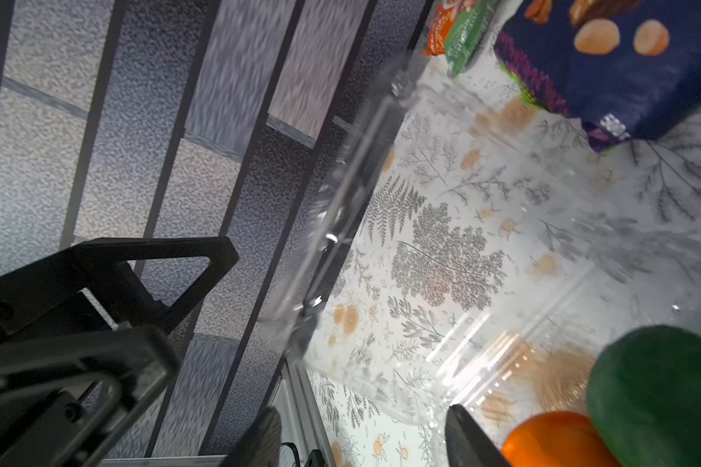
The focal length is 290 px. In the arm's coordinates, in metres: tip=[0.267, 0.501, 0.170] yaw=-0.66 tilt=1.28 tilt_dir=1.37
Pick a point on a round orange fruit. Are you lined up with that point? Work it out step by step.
Round orange fruit: pixel (556, 451)
Going straight down, the gripper lands at: (524, 434)
Error right in the picture ≈ 0.014 m
Error up in the picture ≈ -0.006 m
Picture right, in the arm's axes = (cos(yaw), sin(yaw)) = (cos(-0.66), sin(-0.66)) = (0.790, -0.613)
Picture up, in the arm's axes = (-sin(yaw), cos(yaw)) = (0.613, 0.790)
Move = error right × picture right + error up × picture up = 0.014 × (0.790, -0.613) + (-0.006) × (0.613, 0.790) = (0.007, -0.013) m
New position = tip + move = (0.267, 0.501) + (0.007, -0.013) = (0.274, 0.488) m
Distance to move = √(0.007² + (-0.013)²) = 0.015 m
Lined up (within 0.02 m)? 0.015 < 0.02, so yes
